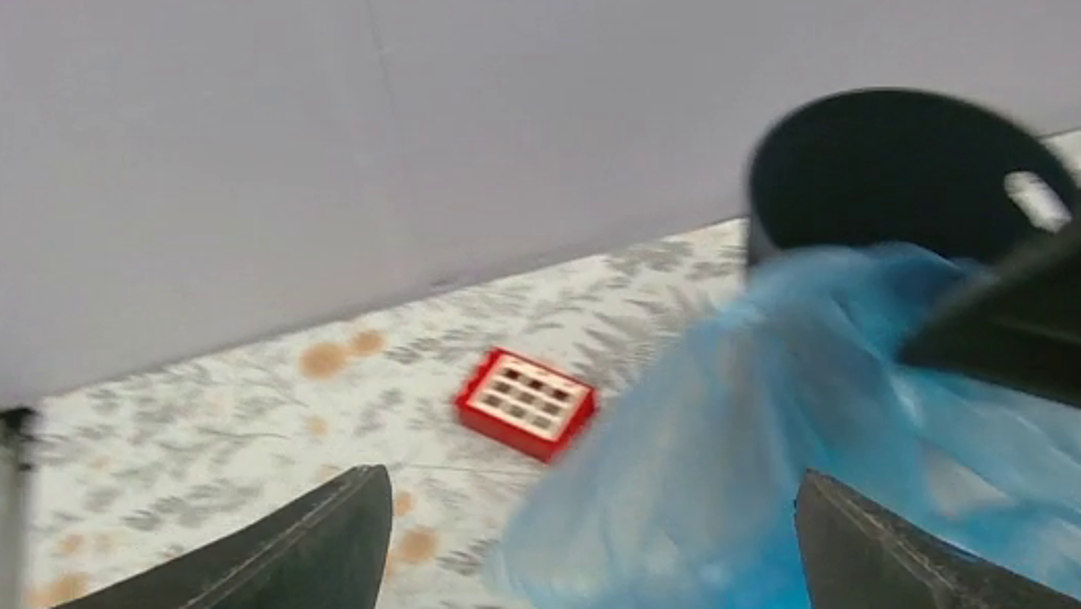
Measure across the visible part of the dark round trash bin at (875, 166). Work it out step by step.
Actual size ≈ 18.2 cm
Opposite edges: (749, 178), (1068, 175)
Size in pixels = √((1068 - 749)² + (178 - 175)²) = 319 px
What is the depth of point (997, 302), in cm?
28.6
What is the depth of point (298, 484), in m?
0.64
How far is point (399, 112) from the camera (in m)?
0.60
